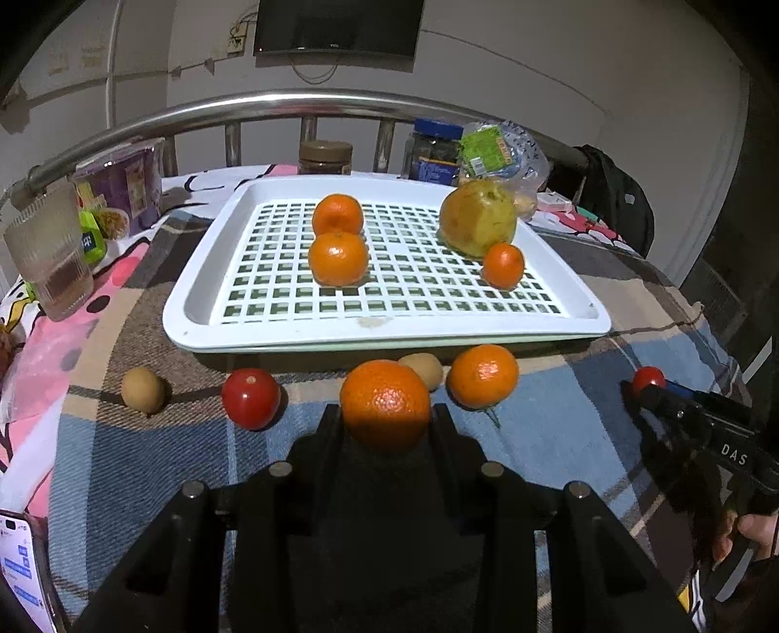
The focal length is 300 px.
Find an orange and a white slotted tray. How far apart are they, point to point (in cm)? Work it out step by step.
Orange: pixel (482, 375), depth ~ 14.3 cm
White slotted tray: pixel (273, 336), depth ~ 13.2 cm
Difference across the image ~ 10.2 cm
Depth difference = 14.3 - 13.2 = 1.1 cm
Straight-line distance = sqrt(difference across the image**2 + depth difference**2) = sqrt(10.2**2 + 1.1**2) = 10.3 cm
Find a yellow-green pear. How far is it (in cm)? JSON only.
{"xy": [478, 223], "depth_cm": 22.5}
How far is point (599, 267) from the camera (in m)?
0.35
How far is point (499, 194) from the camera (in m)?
0.22
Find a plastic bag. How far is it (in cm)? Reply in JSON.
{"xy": [507, 156], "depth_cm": 35.0}
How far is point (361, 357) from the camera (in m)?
0.18
